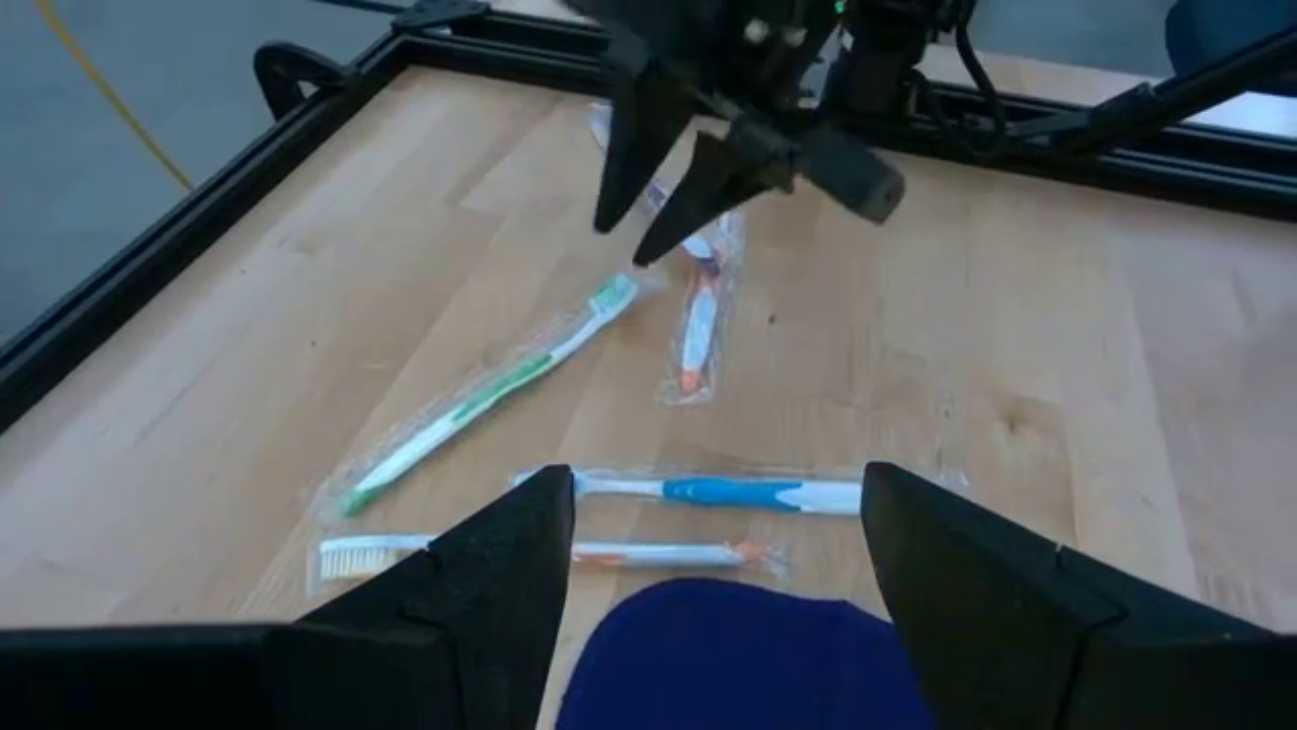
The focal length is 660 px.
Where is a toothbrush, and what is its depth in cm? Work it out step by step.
Location: (619, 290)
Opposite edges: (345, 511), (634, 282)
Apparent span = sqrt((634 - 345)^2 + (511 - 282)^2) = 369 px
Physical span ≈ 18.7 cm
Distance from the camera = focal length * physical span / apparent span = 660 * 18.7 / 369 = 33.4 cm
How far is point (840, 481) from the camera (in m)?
0.298
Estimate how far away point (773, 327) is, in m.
0.356
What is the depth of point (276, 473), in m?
0.295
